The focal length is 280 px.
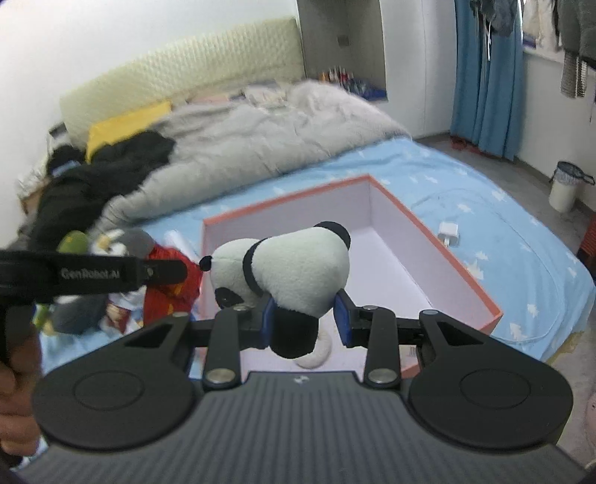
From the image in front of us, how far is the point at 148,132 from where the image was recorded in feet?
2.948

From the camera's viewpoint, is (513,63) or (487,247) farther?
(513,63)

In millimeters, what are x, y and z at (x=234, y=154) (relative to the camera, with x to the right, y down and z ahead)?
(-178, -198, 690)

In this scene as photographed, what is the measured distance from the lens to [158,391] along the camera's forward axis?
0.151 ft

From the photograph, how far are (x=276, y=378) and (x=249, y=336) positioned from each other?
3.4cm

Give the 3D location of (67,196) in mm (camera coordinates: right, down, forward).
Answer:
(-641, -93, 547)

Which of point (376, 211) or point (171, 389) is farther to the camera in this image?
point (376, 211)

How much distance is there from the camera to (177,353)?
66 mm

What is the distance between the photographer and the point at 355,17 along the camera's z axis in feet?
4.987

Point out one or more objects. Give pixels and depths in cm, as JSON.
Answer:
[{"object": "black-and-white panda plush", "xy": [287, 271], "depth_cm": 12.9}]

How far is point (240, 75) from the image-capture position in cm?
164.5

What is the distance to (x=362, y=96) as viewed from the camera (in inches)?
64.05

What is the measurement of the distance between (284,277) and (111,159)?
109.0 centimetres

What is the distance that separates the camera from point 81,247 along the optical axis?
404mm

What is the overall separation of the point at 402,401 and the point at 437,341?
1.08 inches

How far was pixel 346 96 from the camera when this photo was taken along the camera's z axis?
1.084 meters

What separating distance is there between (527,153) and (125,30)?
3.047 meters

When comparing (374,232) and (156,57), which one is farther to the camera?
(156,57)
